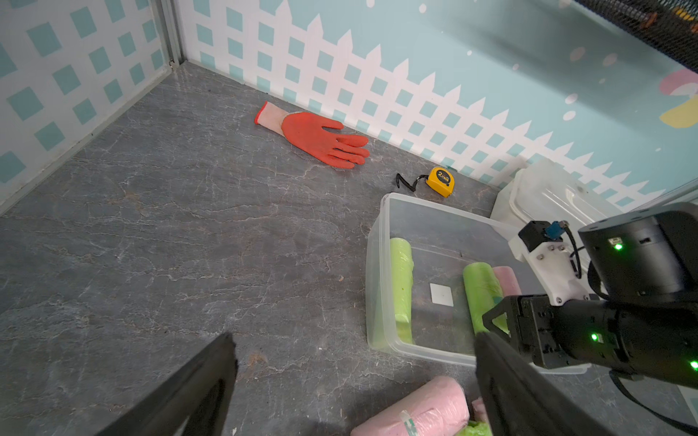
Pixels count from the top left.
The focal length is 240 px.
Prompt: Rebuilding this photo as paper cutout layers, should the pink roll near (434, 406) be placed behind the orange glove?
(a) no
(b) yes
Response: (a) no

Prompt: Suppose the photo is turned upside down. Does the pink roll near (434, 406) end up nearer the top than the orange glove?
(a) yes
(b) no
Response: (a) yes

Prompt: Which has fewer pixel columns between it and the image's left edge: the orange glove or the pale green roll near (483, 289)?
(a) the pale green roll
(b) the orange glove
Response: (b) the orange glove

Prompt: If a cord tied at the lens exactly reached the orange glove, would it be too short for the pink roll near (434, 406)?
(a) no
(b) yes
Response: (a) no

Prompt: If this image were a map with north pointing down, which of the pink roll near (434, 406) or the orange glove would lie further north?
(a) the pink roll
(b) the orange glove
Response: (a) the pink roll

